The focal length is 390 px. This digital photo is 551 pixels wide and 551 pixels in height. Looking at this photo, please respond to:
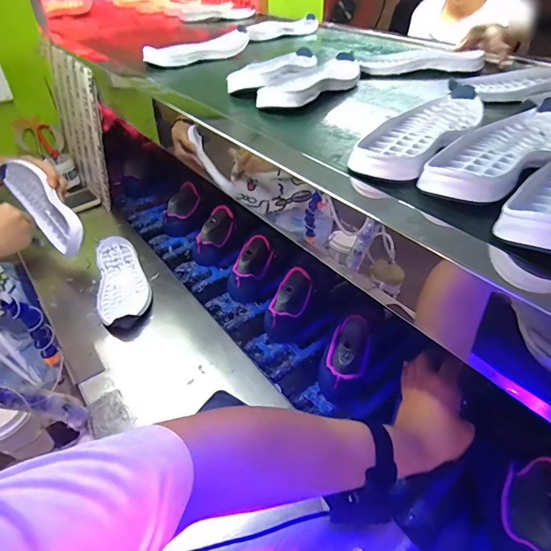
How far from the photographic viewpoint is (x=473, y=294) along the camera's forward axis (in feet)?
1.638

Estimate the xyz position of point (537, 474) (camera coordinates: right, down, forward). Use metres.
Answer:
(0.298, 0.226, 0.440)

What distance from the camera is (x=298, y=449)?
0.336m

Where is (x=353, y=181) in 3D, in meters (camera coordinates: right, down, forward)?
(0.086, -0.104, 0.430)

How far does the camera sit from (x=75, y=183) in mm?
1156

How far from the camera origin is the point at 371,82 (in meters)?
0.716

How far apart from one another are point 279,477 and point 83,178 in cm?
109.6

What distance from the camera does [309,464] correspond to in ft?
1.116

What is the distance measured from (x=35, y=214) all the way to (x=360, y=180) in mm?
711

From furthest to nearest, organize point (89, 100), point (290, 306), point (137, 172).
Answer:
point (137, 172) → point (89, 100) → point (290, 306)

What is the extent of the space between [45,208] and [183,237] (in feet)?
1.013

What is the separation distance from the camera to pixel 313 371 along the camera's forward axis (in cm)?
67.9

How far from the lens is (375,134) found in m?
0.464

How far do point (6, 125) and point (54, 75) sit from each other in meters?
0.198

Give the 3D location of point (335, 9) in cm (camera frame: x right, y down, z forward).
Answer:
(35.3, -156.3, 227.9)

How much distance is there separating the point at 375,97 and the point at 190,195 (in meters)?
0.518

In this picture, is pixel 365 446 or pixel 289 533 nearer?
pixel 365 446

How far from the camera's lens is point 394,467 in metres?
0.386

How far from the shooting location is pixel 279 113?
58.6cm

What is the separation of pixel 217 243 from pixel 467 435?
2.010 feet

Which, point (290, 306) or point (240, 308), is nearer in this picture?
point (290, 306)

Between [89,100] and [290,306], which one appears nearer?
[290,306]

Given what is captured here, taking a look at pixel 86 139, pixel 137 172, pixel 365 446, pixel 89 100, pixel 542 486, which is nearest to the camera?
pixel 365 446
